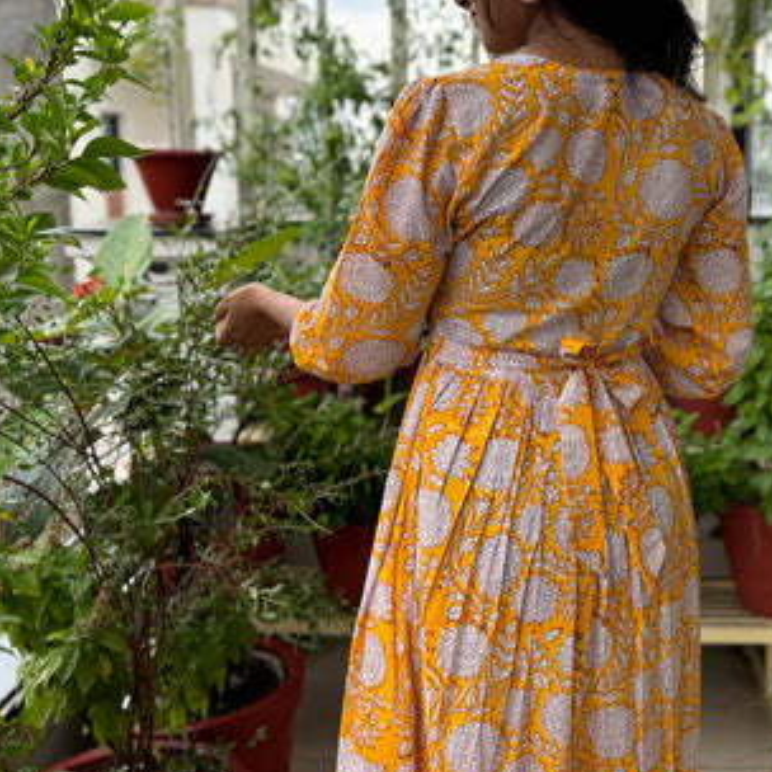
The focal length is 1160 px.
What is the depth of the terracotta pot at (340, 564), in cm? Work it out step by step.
Endpoints: (349, 522), (349, 608)
Physical span: about 17.0 cm
Span in the image = 608 - 522 = 86 px
Depth = focal length * physical span / span in the image = 1160 * 17.0 / 86 = 229.3 cm
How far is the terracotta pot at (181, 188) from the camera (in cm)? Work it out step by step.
Endpoints: (135, 159), (218, 158)
Physical span: about 17.7 cm
Span in the image = sqrt((218 - 135)^2 + (159 - 158)^2) = 83 px
Depth = focal length * physical span / span in the image = 1160 * 17.7 / 83 = 247.4 cm
